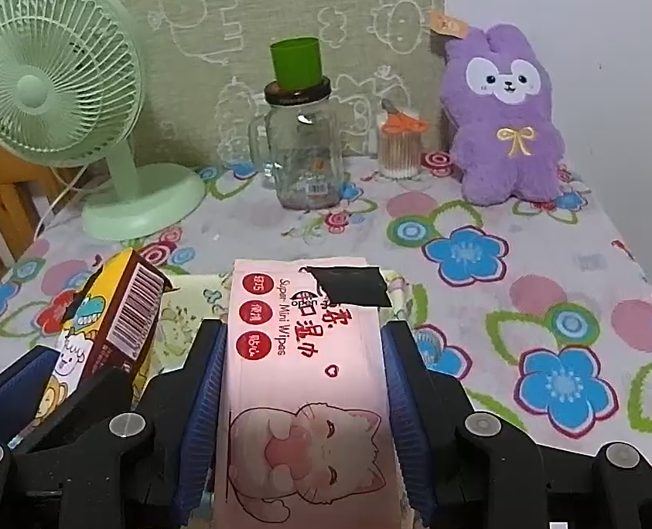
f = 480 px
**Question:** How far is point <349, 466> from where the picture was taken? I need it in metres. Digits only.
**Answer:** 0.097

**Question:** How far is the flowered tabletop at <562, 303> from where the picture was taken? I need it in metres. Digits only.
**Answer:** 0.376

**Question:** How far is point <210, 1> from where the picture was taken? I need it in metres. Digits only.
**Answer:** 0.526

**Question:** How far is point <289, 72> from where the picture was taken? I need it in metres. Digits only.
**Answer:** 0.452

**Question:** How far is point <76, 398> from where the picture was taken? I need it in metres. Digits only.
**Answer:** 0.111

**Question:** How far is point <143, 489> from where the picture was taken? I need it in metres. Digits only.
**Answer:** 0.068

